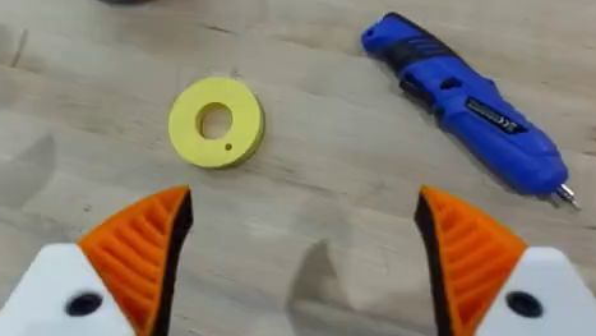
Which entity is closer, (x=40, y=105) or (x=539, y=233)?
(x=539, y=233)

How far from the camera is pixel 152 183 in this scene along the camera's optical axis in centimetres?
44.8

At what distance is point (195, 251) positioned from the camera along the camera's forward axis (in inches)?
16.81

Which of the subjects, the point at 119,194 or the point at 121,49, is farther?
the point at 121,49

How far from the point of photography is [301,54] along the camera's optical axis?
0.457m

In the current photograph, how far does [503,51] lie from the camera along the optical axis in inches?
16.91

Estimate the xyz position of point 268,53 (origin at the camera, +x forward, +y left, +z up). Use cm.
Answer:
(46.3, 2.9, 11.4)

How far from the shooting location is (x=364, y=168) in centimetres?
42.3

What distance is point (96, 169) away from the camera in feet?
1.508

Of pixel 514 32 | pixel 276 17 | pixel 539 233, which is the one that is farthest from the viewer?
pixel 276 17

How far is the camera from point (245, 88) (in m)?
0.439

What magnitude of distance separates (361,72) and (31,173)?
0.346 metres

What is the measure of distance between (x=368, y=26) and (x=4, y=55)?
0.394 meters

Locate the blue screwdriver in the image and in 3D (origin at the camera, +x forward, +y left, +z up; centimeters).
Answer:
(467,101), at (38.4, -13.9, 5.4)

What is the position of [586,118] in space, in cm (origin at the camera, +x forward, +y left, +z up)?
(40.6, -24.9, 4.3)

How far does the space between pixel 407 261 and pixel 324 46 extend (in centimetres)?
21.7

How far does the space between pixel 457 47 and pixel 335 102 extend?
124mm

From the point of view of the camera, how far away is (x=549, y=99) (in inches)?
16.30
